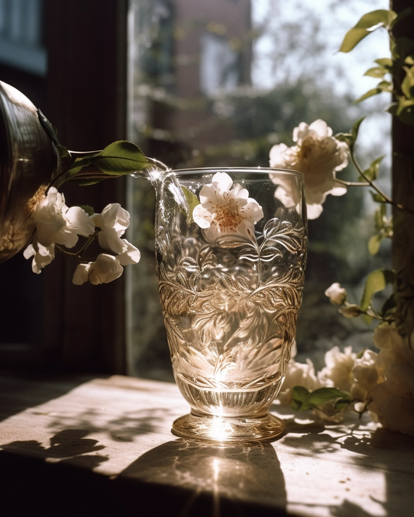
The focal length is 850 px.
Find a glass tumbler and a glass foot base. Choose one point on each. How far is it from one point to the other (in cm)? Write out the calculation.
Glass tumbler: pixel (230, 294), depth ≈ 43.1 cm
Glass foot base: pixel (228, 428), depth ≈ 44.3 cm
Offset across the image ≈ 7.0 cm
Depth offset = 44.3 − 43.1 = 1.2 cm
Distance = √(offset across the image² + depth offset²) = √(7.0² + 1.2²) = 7.1 cm
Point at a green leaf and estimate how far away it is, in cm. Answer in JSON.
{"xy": [112, 160], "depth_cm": 43.6}
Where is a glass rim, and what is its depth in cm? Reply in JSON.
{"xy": [240, 169], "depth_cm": 43.4}
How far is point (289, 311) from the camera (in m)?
0.448
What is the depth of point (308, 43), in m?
0.593
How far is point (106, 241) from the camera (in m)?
0.427
